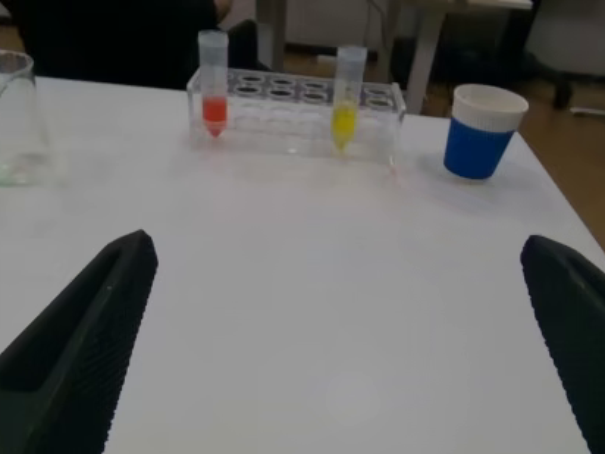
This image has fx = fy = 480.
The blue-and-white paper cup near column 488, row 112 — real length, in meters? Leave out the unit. 0.101
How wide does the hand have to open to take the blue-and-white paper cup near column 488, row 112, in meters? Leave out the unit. 0.062
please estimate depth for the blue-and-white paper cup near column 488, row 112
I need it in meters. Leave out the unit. 0.482
